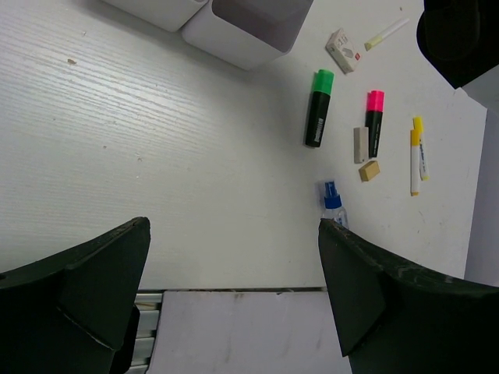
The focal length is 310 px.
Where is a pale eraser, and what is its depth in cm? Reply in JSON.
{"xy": [361, 132], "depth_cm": 47.1}
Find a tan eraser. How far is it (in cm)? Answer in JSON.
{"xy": [369, 171], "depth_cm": 48.5}
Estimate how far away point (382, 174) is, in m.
0.522
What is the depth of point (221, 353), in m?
0.373
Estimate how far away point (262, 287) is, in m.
0.403
